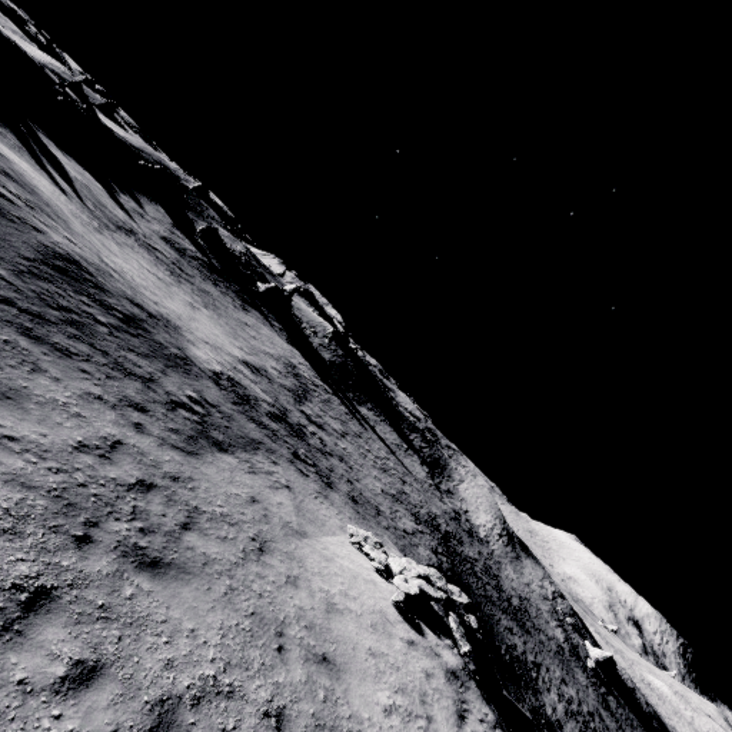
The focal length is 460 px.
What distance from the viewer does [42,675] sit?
531 cm

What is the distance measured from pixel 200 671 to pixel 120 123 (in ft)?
271

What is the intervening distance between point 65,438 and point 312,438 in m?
19.8

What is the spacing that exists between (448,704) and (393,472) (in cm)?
3438

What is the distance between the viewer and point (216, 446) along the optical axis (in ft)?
45.3

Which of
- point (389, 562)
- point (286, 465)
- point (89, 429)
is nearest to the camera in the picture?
point (89, 429)

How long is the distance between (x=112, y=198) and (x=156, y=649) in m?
40.2

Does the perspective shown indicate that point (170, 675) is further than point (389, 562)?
No

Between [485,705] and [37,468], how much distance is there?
1232 cm

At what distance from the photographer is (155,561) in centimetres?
814

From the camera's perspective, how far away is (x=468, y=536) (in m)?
53.0

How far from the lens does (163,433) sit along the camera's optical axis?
11.7 m

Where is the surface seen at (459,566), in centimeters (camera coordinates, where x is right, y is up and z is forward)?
(801, -1707, 4061)

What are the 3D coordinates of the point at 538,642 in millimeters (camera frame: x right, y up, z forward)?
(15950, -25449, 44332)

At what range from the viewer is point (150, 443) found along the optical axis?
10.8m

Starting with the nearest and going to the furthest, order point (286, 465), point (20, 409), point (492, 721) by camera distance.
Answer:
point (20, 409), point (492, 721), point (286, 465)

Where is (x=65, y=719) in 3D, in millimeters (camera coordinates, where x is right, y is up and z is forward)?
(-3182, -3714, 5178)

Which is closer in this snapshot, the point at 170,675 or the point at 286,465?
the point at 170,675

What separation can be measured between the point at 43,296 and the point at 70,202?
17115 millimetres

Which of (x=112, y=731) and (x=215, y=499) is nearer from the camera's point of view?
(x=112, y=731)

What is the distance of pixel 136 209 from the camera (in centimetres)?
4239

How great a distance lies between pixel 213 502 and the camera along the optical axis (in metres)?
11.1

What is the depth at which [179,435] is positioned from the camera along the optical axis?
12.3 metres
